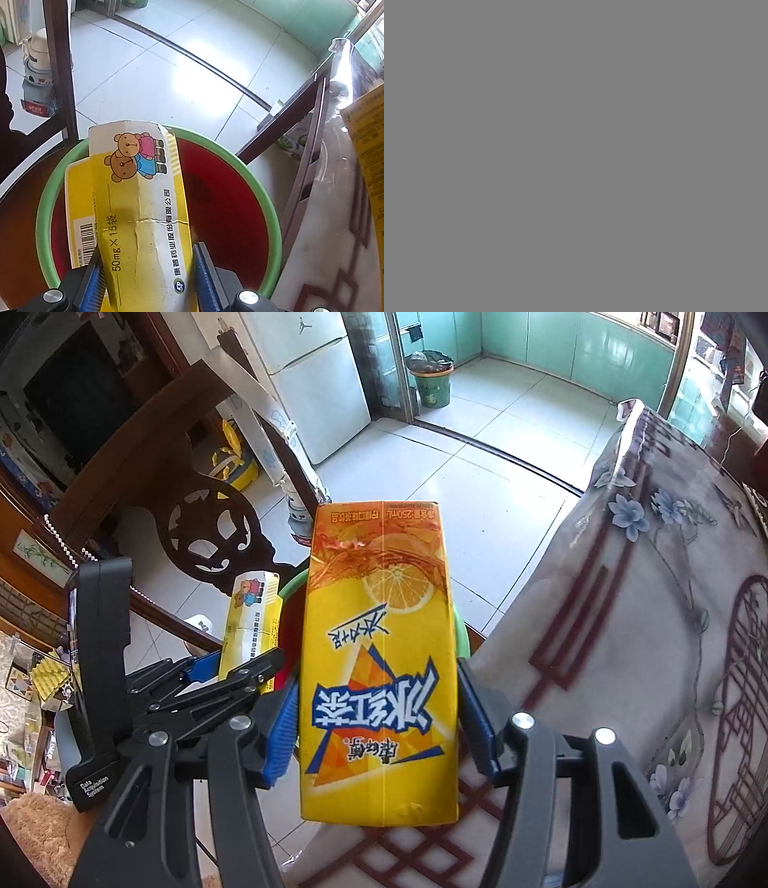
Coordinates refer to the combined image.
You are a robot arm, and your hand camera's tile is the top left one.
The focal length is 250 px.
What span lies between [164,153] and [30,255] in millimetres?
399

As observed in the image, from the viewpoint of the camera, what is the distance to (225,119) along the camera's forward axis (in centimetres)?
128.1

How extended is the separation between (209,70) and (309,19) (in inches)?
59.27

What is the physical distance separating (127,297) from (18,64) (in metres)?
1.381

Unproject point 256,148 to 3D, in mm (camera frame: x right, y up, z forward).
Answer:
(257, 31, 989)

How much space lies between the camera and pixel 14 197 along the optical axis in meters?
0.395

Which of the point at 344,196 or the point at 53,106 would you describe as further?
the point at 53,106

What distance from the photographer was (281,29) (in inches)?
88.20

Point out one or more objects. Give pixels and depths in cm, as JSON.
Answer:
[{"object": "torn yellow-and-white medicine box", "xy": [140, 222], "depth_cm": 9.9}]

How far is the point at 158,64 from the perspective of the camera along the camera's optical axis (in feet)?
4.311

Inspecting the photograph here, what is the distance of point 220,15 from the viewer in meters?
1.906

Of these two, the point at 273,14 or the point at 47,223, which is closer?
the point at 47,223

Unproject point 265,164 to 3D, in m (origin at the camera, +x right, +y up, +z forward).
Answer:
(0.365, -0.036, 1.224)

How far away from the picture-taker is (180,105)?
1217mm

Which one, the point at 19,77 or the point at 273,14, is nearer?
the point at 19,77

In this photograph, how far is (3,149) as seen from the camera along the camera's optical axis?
1.088ft

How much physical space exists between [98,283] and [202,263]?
43 mm

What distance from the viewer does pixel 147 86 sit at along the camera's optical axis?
3.957 feet
